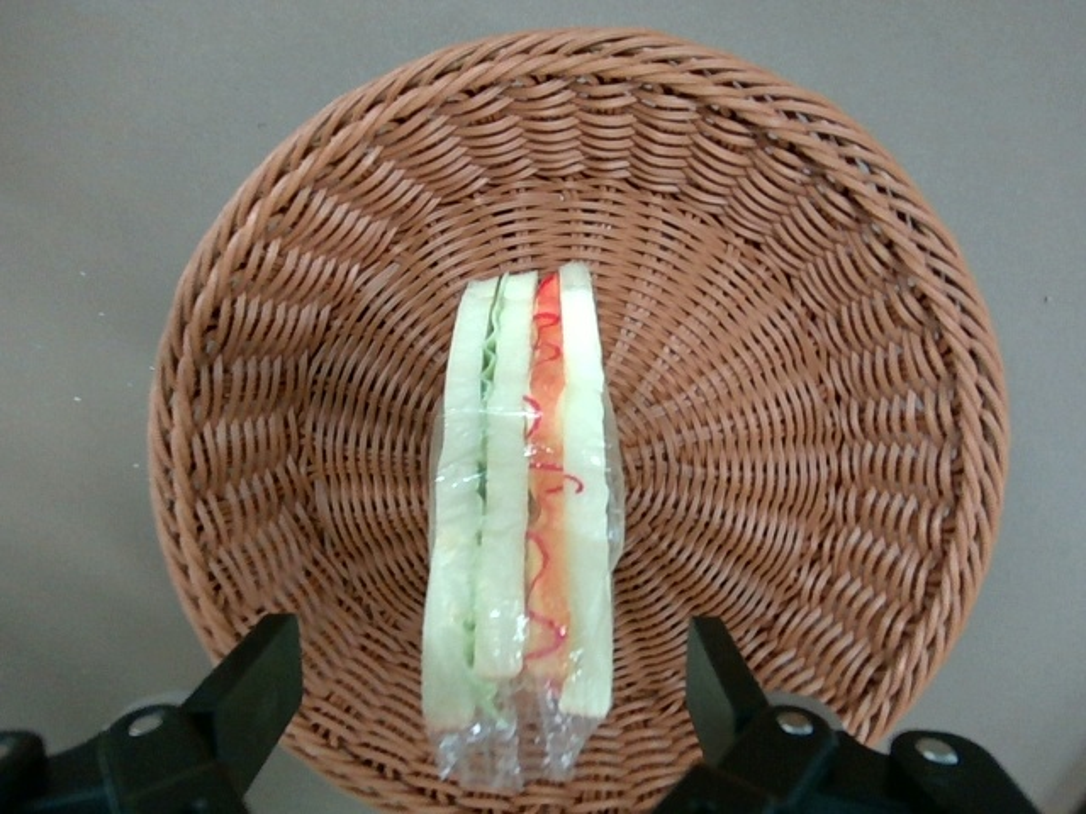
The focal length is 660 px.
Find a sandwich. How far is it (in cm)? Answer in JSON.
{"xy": [518, 492], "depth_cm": 18.6}
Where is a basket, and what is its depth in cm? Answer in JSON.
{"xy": [798, 426], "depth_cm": 26.0}
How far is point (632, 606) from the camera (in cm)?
27.9
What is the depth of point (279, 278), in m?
0.230
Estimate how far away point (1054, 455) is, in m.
0.277
